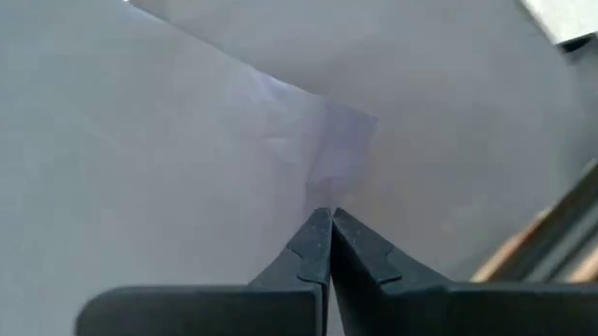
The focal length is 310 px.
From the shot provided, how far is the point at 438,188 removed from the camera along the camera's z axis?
0.560 feet

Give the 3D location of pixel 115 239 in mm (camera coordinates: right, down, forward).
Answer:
(-87, 34, 149)

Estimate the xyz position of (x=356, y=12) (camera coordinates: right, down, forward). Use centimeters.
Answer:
(2.9, -7.8, 15.6)

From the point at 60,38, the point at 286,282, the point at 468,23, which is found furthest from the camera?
the point at 468,23

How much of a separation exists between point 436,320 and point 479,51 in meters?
0.173

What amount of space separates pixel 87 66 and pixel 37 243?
84mm

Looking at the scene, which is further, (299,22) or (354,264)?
(299,22)

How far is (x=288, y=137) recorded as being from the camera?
0.512 ft

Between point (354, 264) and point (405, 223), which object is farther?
point (405, 223)

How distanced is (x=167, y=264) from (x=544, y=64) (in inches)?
9.05

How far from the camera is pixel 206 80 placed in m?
0.149

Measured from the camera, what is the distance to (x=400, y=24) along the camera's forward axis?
160 millimetres

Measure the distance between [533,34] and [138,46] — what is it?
0.207 meters

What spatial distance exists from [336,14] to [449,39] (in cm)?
6.3

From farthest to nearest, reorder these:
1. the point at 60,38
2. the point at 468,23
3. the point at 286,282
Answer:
the point at 468,23 > the point at 60,38 > the point at 286,282

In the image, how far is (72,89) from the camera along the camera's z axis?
0.463ft

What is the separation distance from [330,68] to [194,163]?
0.081 m

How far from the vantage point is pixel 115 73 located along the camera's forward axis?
0.143 metres

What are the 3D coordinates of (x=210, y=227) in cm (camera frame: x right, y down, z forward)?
(-4.3, 2.9, 15.4)

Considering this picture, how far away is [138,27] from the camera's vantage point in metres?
0.143

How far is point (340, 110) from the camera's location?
159 mm

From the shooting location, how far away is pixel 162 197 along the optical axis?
0.491ft
